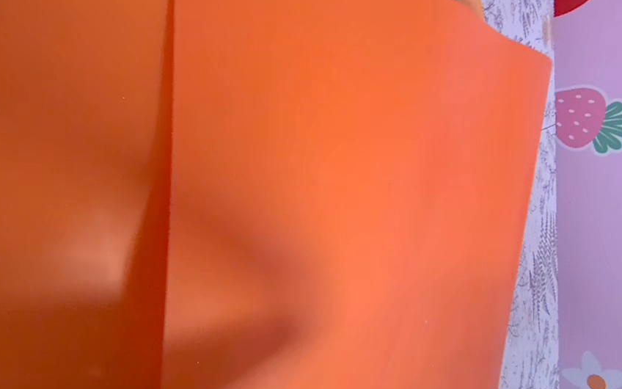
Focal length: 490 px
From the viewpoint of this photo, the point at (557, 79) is 587 millimeters away.
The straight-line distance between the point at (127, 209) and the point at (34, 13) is 32 millimeters.
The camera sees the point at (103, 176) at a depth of 78 millimeters.
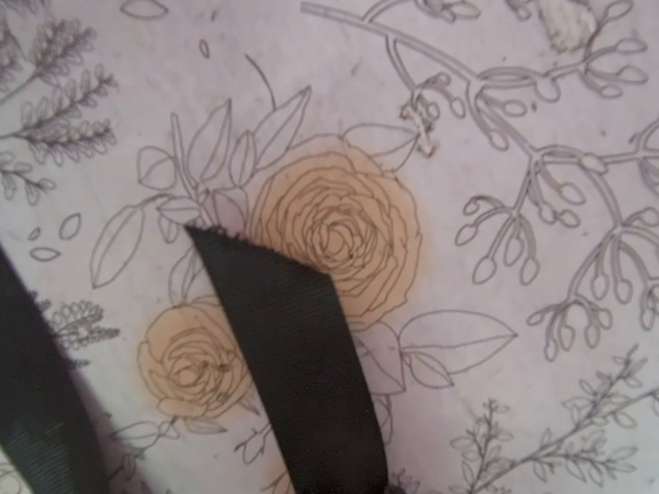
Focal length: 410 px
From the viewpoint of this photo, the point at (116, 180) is 95 millimeters away.
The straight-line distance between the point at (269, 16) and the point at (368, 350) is 71 millimeters.
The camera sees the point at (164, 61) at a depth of 93 millimeters.
